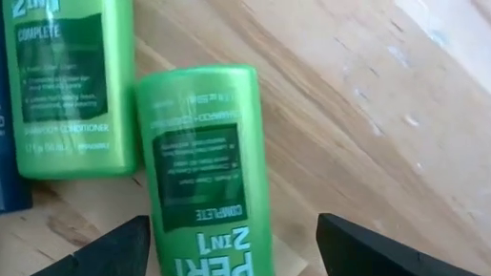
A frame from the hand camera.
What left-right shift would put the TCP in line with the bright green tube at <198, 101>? Left 13 millimetres.
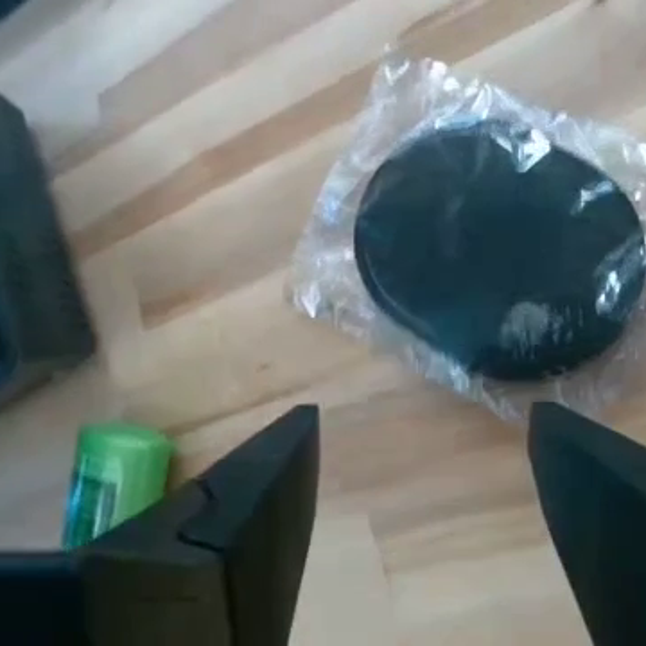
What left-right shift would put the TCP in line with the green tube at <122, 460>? Left 108 millimetres.
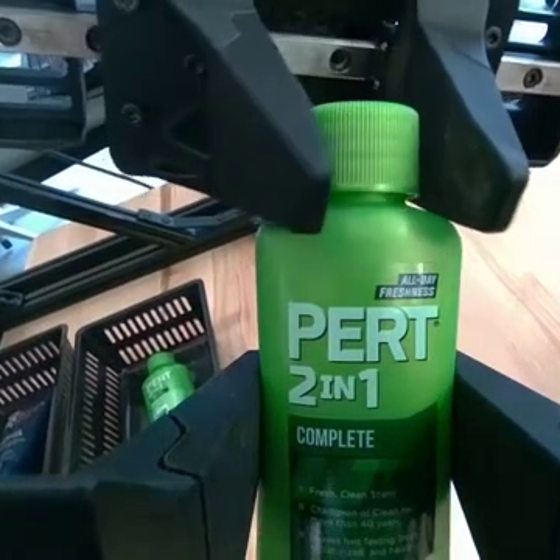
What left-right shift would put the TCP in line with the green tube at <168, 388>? Left 114 millimetres.
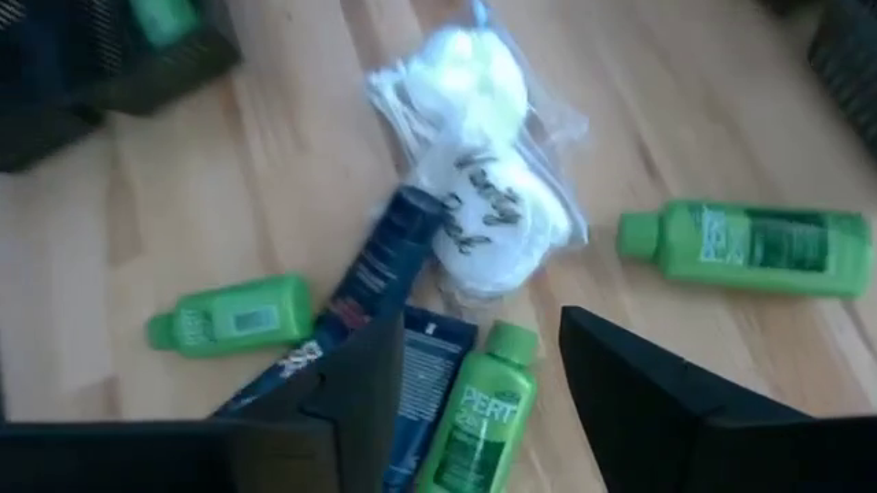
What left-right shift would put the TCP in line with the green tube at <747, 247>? Right 117 millimetres.
